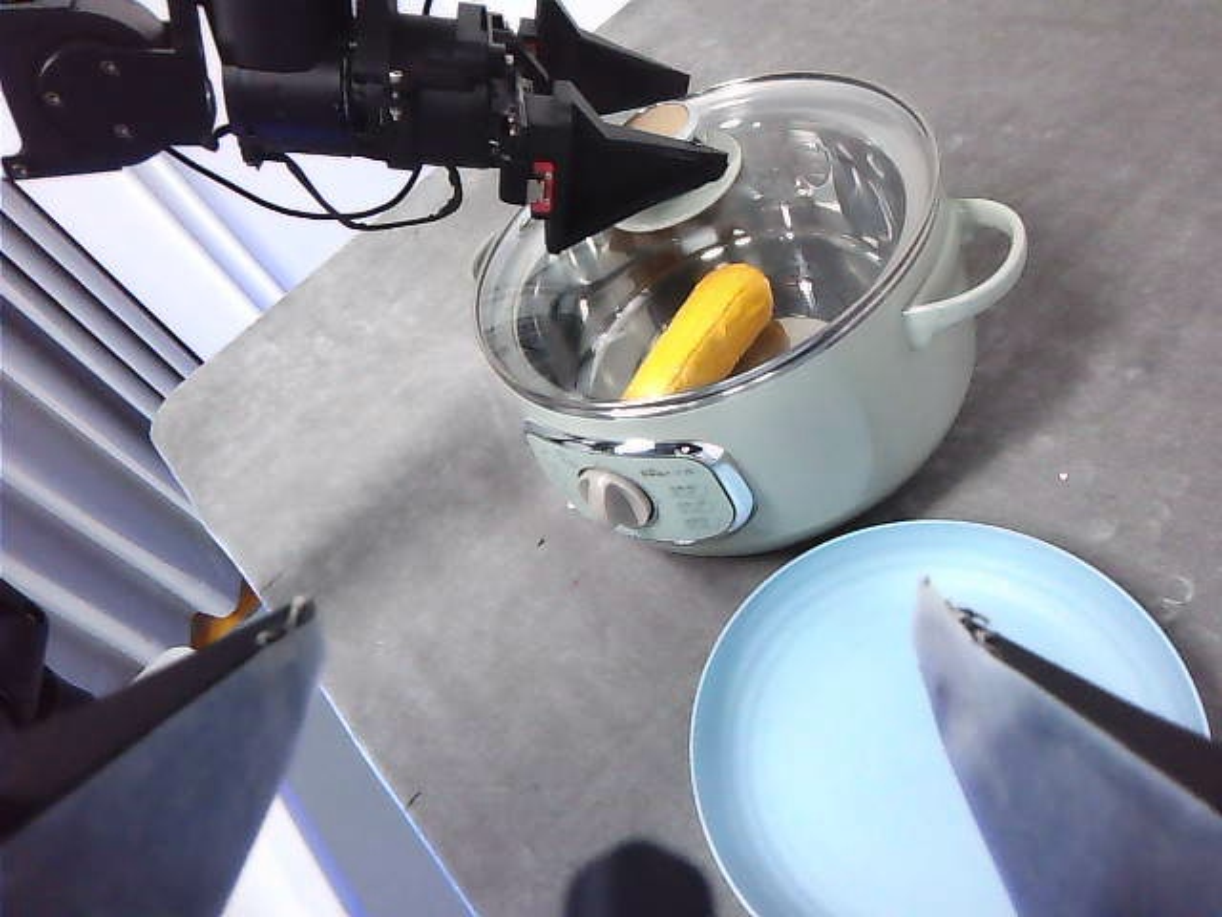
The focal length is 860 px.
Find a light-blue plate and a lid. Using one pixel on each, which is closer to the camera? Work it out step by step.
Light-blue plate: at (829, 801), depth ≈ 36.6 cm
Lid: at (821, 201), depth ≈ 48.3 cm
Depths: 36.6 < 48.3
Closer: light-blue plate
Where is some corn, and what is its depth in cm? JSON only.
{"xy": [722, 314], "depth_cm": 46.5}
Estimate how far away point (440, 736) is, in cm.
46.7
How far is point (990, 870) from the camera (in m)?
0.33
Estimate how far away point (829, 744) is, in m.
0.38
